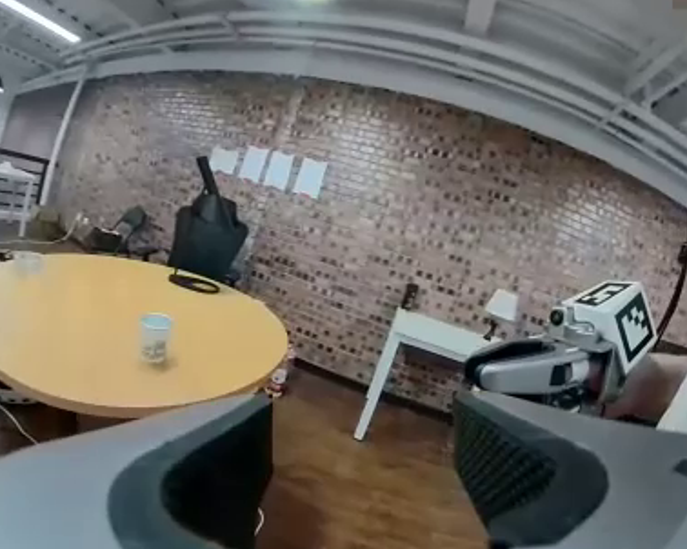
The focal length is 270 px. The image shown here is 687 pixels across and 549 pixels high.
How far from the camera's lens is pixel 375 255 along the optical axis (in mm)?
1984

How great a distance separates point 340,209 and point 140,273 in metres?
1.394

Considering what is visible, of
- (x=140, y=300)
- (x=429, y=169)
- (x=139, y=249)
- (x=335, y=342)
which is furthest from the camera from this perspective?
(x=335, y=342)

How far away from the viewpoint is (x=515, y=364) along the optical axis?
0.209 meters

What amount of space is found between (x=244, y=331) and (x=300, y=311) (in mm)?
1298

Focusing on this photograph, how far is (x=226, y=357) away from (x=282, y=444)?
94.8 cm

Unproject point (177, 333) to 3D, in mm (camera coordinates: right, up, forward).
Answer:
(-441, -157, 667)

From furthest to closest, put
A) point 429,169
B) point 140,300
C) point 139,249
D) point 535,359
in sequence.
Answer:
point 429,169
point 139,249
point 140,300
point 535,359

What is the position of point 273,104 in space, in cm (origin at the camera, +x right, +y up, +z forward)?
(-61.1, 143.7, 207.6)

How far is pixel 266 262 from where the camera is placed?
2155 millimetres

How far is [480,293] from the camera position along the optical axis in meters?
1.848

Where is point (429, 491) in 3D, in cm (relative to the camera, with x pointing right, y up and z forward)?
(43.9, -116.1, 119.6)

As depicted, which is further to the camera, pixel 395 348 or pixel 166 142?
pixel 166 142

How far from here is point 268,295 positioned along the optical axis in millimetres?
2167

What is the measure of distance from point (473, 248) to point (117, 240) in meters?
3.111

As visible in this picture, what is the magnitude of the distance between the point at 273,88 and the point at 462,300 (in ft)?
7.691

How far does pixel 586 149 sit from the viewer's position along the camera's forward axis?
156.6 cm

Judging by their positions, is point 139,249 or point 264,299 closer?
point 139,249

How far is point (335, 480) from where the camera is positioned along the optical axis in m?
1.159

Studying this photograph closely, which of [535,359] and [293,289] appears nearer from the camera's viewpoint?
[535,359]

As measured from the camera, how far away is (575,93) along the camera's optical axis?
126.8cm

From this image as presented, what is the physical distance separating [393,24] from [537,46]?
946mm

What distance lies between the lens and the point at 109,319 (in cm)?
58.7
